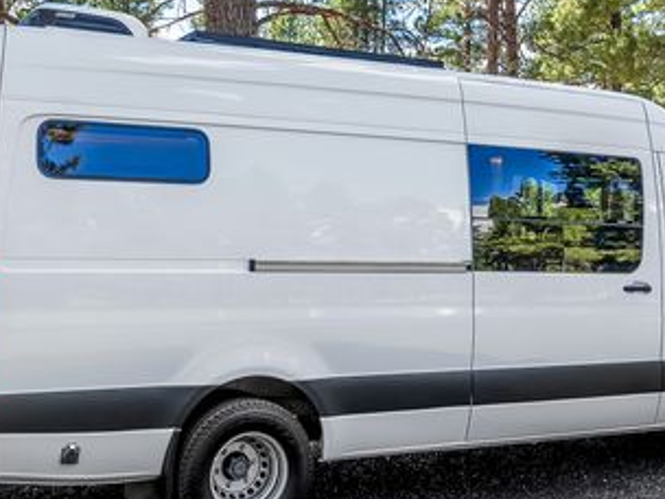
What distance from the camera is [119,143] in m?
4.79

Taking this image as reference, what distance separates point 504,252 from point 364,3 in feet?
20.4

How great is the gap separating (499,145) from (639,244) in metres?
1.25

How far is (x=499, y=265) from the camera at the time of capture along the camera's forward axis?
229 inches

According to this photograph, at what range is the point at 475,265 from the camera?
5.73 m

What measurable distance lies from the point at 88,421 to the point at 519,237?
280 centimetres

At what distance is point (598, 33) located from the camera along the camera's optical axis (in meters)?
19.3

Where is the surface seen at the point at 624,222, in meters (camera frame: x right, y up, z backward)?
(1.93, 0.19, -6.27)

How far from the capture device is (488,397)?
5.78 m

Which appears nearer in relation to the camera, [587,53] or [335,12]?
[335,12]

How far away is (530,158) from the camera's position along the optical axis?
19.7 feet

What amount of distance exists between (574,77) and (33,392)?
52.6 feet

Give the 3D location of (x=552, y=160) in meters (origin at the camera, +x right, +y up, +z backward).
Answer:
(1.42, 0.58, -6.10)

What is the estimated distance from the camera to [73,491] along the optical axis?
6145mm

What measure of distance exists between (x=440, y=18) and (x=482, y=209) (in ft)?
26.2

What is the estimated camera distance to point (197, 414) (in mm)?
5082

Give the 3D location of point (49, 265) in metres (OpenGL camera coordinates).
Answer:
(-1.37, -0.07, -4.59)

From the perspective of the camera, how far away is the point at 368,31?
1025cm

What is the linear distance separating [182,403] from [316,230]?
1.18 meters
